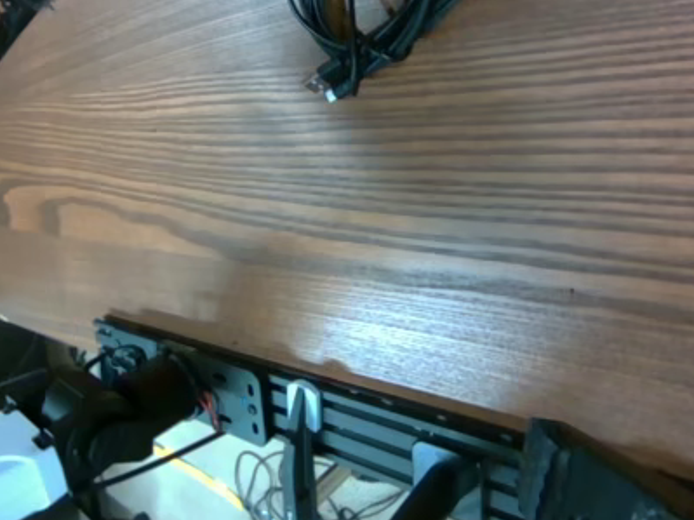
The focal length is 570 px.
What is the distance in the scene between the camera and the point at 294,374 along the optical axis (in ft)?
1.434

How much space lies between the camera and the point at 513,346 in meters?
0.347

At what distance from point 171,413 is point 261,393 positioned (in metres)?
0.079

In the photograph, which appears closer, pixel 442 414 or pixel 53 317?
pixel 442 414

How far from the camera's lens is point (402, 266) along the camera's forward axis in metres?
0.371

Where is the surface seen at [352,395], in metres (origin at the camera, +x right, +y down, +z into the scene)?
(0.002, 0.096, 0.408)

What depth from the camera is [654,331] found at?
0.305 m

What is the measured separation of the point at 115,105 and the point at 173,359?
23.4 cm

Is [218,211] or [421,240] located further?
[218,211]

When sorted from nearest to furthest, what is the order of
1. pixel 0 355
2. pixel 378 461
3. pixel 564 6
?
pixel 564 6
pixel 378 461
pixel 0 355

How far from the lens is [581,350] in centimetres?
32.7

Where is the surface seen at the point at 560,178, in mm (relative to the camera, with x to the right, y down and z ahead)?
(108, -42, 306)

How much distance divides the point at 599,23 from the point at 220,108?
0.253m

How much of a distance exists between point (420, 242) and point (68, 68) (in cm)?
38.7

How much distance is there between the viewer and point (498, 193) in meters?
0.325

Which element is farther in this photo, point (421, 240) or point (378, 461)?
point (378, 461)

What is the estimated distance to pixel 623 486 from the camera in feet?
0.260

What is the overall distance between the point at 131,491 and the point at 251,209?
230.2cm

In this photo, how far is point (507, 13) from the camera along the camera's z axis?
29.5 cm

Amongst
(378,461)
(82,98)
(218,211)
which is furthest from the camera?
(82,98)

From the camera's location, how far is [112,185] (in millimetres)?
518

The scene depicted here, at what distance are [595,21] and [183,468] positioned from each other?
2088 millimetres

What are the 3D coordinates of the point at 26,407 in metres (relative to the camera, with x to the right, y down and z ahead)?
(-0.228, 0.106, 0.377)
